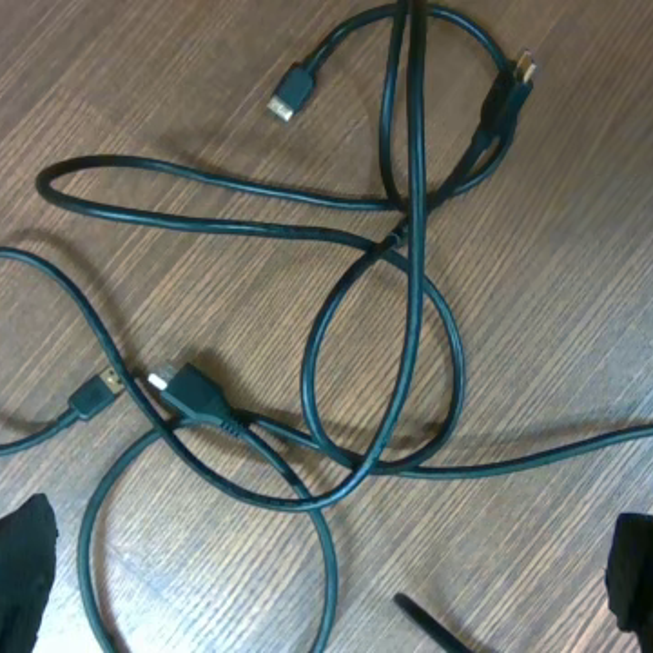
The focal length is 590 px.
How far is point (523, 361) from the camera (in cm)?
28.6
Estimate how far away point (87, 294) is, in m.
0.302
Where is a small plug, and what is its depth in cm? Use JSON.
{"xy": [296, 87], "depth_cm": 29.9}
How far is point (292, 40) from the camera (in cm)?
31.5
